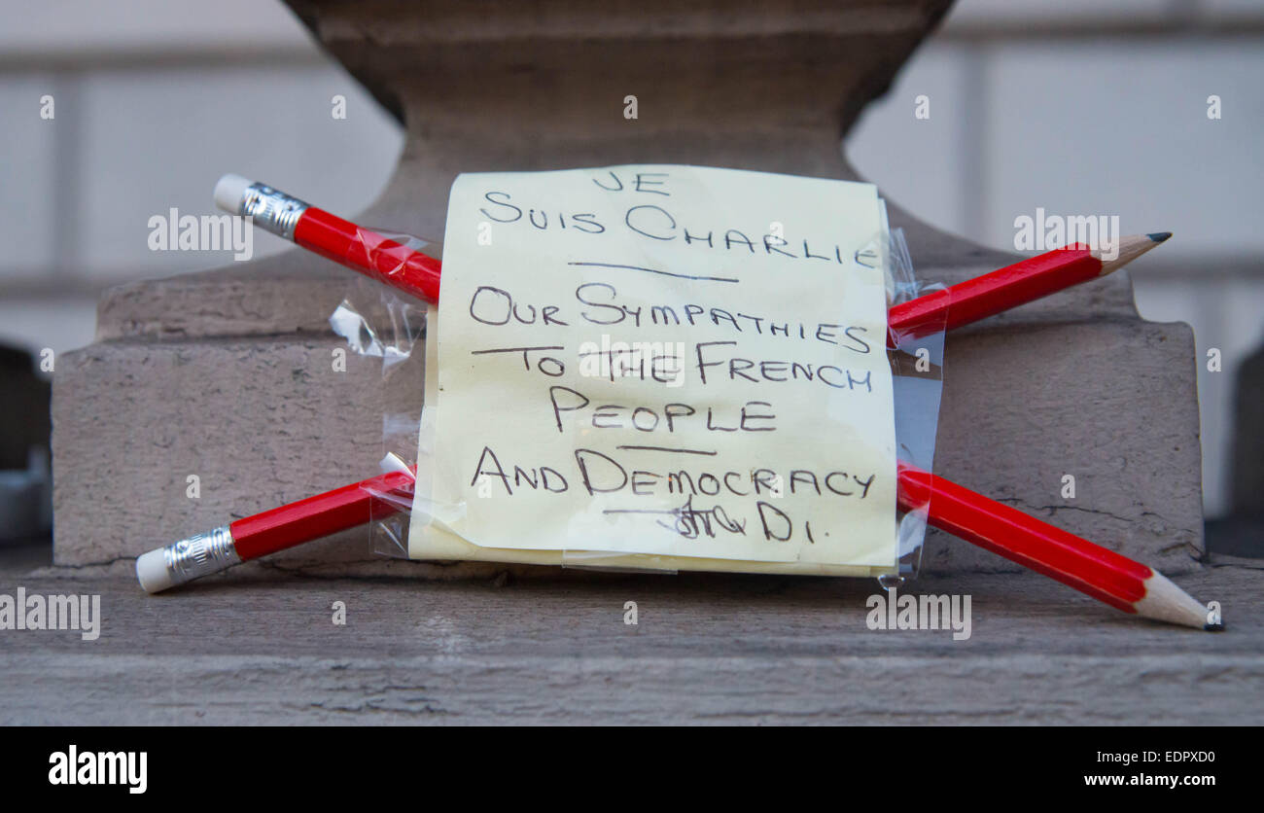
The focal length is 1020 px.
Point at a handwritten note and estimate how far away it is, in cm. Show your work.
Location: (660, 374)
Edges: (429, 371), (888, 378)
Size in the image = √((888 − 429)² + (378 − 371)²) = 459 px
Real size ≈ 7.6 cm
Depth = focal length × real size ÷ size in the image = 1020 × 7.6 ÷ 459 = 16.9 cm
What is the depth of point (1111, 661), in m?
0.13
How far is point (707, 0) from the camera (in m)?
0.21
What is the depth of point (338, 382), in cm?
19.0
